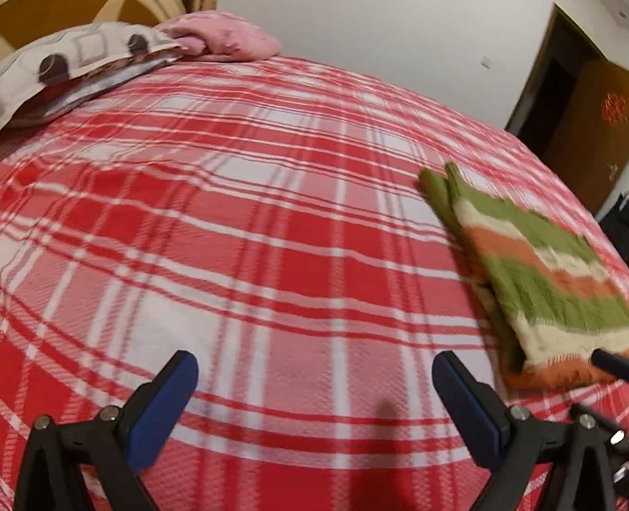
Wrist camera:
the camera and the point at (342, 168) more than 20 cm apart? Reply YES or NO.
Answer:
YES
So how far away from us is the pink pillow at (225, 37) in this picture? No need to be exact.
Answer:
64 cm
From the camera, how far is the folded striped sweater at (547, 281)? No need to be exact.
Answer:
20 cm
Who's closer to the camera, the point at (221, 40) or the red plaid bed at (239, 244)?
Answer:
the red plaid bed at (239, 244)
